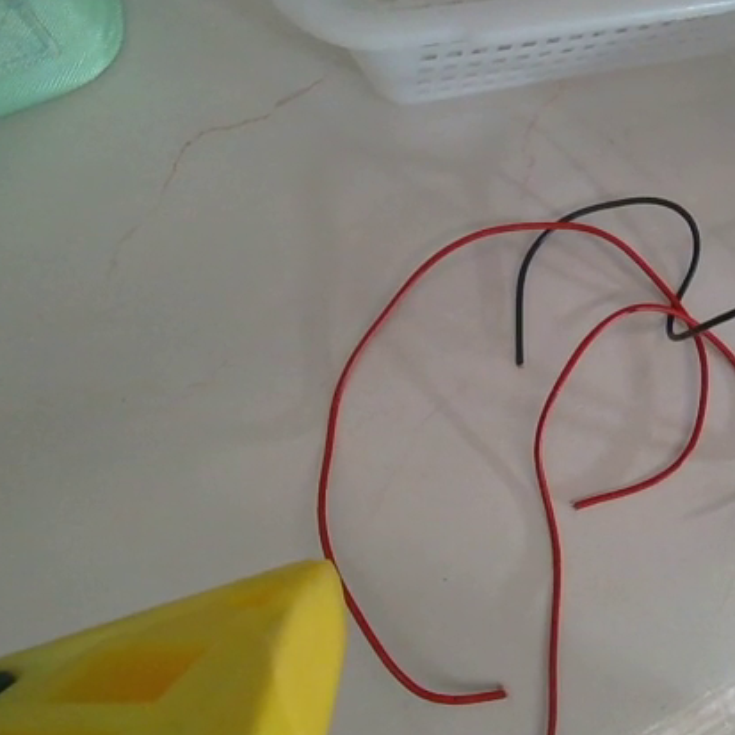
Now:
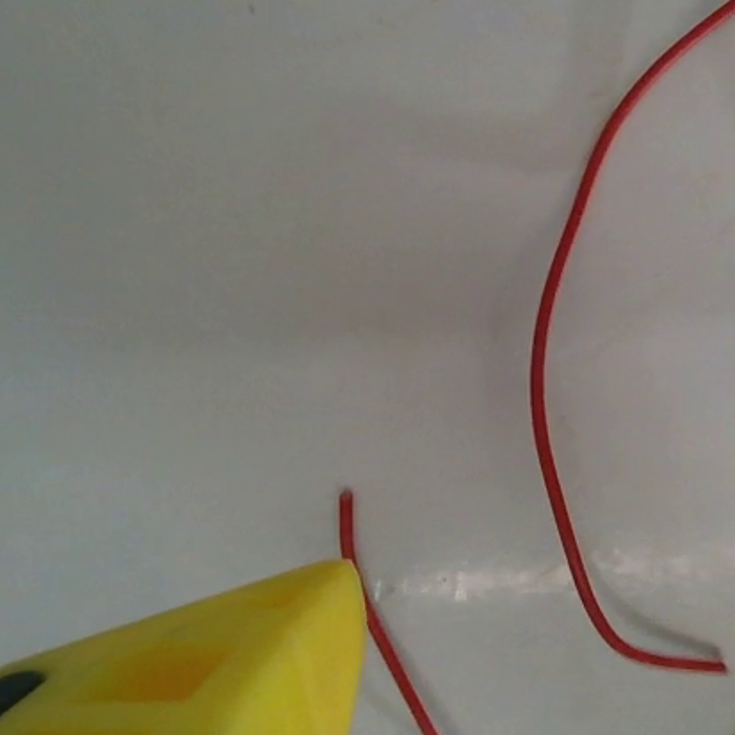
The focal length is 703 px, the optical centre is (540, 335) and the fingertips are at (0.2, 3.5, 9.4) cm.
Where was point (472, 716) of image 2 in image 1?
out of view
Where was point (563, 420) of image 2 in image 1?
[351, 565]
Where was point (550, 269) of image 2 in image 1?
[320, 478]
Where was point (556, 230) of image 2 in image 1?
[320, 458]
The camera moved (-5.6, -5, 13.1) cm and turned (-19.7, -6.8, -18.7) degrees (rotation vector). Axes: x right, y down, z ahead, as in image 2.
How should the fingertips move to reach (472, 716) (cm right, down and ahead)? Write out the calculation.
In image 1: out of view, so can't triangulate
Depth ≈ 18.0 cm
Right of the camera ≈ -1.8 cm
Down from the camera ≈ 9.9 cm
Offset = (right, down, depth) - fingertips = (-1.8, 9.9, 18.0) - (0.2, 3.5, 9.4) = (-2.0, 6.4, 8.6) cm
Between the fingers? no
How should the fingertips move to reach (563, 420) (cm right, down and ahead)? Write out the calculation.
In image 1: (351, 565)
Lens distortion: small
Corrected for the turn = (351, 565) rotated by (19.7, 6.8, 18.7) degrees = (421, 263)
Parallax in y = 263 - 420 = -157 px
Pixels from centre = 263 - 335 = -72 px
Depth = (focal length × move down - pixels from centre × move ahead) / parallax = (703 × (-5) - (-72) × 13.1) / (-157) = (-3515 - (-943.2)) / (-157) = -2571.8 / (-157) = 16.4 cm
Right of the camera = (x - centre x) × depth / focal length = (563 - 540) × 16.4 / 703 = 0.5 cm
Down from the camera = (y - centre y) × depth / focal length = (420 - 335) × 16.4 / 703 = 2.0 cm
Offset = (right, down, depth) - fingertips = (0.5, 2.0, 16.4) - (0.2, 3.5, 9.4) = (0.3, -1.5, 7.0) cm
Between the fingers? no
